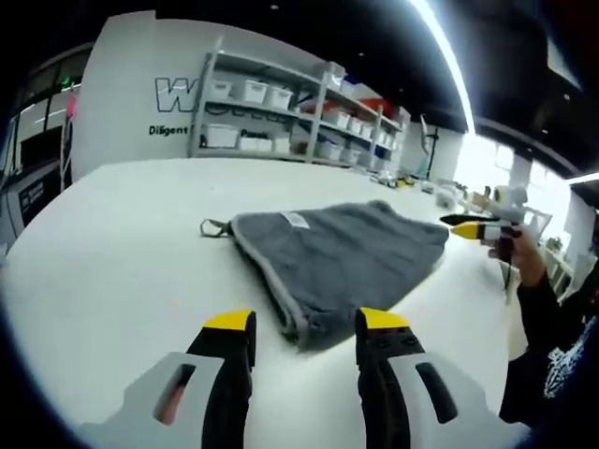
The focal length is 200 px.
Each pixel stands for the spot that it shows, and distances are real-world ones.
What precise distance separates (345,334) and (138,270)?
0.653ft

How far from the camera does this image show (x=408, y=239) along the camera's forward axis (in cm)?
27.1

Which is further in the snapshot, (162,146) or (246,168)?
(162,146)

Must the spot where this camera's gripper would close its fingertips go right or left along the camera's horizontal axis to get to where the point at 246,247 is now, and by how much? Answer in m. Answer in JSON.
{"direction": "left", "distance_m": 0.050}

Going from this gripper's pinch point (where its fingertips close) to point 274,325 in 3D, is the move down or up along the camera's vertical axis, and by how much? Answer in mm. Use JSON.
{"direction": "down", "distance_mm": 27}

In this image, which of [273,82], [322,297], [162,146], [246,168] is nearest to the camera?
[322,297]

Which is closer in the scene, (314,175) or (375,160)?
(314,175)

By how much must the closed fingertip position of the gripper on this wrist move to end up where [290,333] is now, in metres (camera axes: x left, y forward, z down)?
(0.006, 0.005, 0.030)

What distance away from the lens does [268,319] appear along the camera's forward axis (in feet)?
0.459

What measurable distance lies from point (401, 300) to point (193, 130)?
8.830 feet

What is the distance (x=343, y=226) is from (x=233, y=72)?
277.5 cm

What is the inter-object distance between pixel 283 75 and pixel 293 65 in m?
0.653

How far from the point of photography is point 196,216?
0.905 ft

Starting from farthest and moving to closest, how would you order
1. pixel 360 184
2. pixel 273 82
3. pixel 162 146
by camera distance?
pixel 273 82 → pixel 162 146 → pixel 360 184

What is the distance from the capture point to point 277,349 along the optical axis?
0.116 m

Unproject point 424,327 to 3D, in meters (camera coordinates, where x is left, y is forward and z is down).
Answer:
(-0.118, 0.146, 0.101)

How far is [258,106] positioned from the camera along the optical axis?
6.177 ft

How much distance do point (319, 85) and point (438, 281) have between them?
2.867 m

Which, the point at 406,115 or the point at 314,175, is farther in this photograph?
the point at 406,115

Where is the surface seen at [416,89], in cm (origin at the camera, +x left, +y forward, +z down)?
(-250.7, 306.4, -293.9)

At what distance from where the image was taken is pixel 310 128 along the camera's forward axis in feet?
10.261

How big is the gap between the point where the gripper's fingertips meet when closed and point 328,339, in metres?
0.039

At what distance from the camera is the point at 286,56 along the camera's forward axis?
226.7 cm

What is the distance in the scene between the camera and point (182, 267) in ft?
0.551

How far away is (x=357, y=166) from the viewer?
11.547 ft

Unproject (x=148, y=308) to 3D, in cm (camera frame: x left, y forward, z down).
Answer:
(12.3, 11.2, 6.8)

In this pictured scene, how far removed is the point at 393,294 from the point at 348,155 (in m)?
3.528
